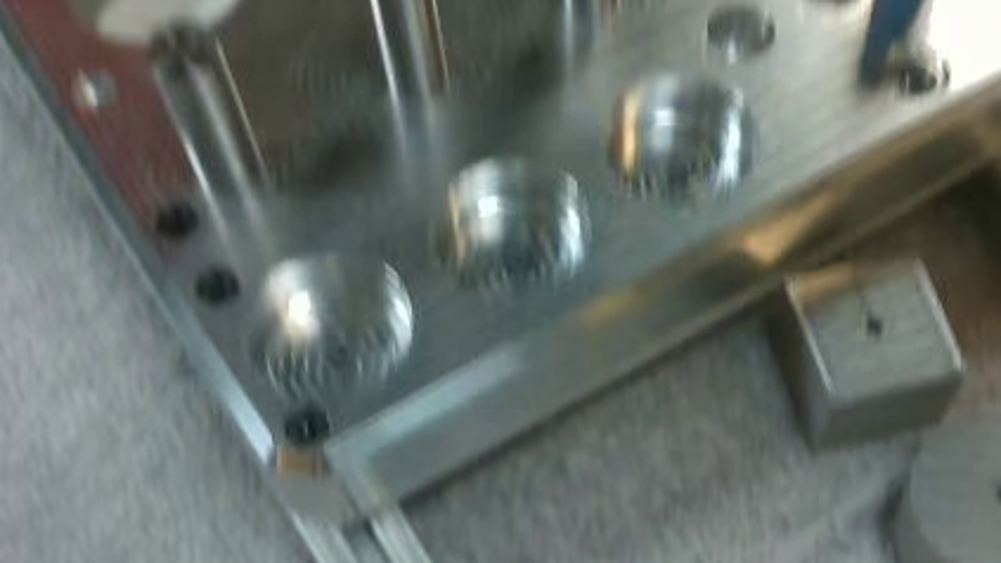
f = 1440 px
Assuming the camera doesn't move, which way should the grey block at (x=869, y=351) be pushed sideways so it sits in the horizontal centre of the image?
Left

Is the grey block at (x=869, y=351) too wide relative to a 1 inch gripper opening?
Yes

